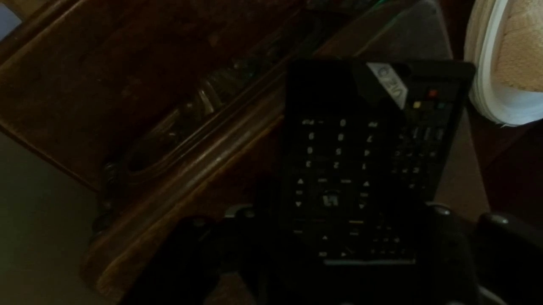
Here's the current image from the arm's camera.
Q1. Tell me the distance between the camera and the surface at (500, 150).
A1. Maybe 452 mm.

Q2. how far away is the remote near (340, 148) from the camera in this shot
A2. I'd estimate 148 mm.

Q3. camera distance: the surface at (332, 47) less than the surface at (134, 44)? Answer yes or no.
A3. yes

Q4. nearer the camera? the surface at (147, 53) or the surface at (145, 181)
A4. Should be the surface at (145, 181).

